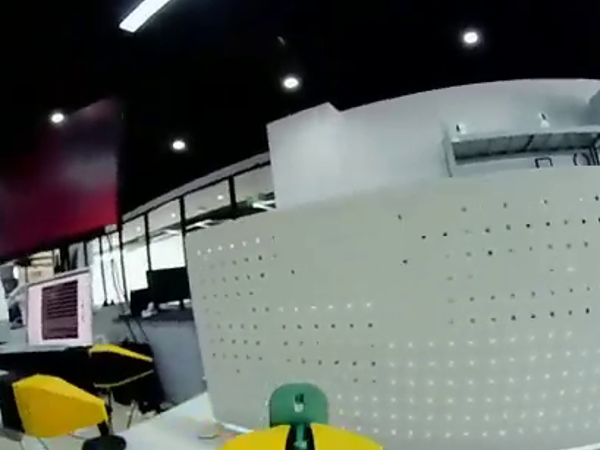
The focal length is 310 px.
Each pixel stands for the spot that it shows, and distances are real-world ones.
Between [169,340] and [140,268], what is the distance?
141.97 inches

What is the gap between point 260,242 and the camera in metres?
0.454

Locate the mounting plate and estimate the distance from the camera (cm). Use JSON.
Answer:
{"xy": [442, 315], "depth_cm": 32.5}

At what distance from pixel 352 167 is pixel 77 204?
257.7cm

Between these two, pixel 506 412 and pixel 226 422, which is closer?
pixel 506 412

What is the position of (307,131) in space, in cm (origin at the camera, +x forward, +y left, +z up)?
(298.7, -7.1, 93.8)

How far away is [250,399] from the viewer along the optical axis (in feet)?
1.481

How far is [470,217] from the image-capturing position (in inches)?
12.51

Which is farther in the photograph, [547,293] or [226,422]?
[226,422]

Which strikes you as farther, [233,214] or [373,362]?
[233,214]

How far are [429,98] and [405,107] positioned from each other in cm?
25.4

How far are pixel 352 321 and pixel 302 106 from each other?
3107mm

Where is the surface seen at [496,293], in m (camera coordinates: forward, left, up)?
(0.296, -0.224, -0.069)

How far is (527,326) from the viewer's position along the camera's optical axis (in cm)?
27.3

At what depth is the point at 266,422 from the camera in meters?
0.434

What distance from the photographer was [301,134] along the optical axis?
3.011 m

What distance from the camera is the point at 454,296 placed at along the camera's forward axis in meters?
0.320

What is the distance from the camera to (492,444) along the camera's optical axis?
0.877ft
